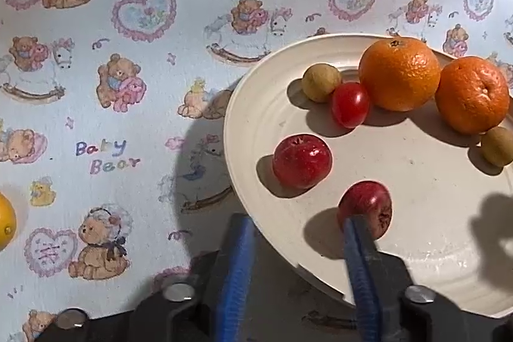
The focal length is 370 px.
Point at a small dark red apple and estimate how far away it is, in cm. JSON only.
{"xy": [301, 158], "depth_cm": 16.3}
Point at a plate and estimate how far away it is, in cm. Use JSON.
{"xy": [476, 233], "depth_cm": 16.6}
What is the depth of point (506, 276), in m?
0.141
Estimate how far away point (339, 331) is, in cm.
13.0
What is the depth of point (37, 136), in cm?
17.4
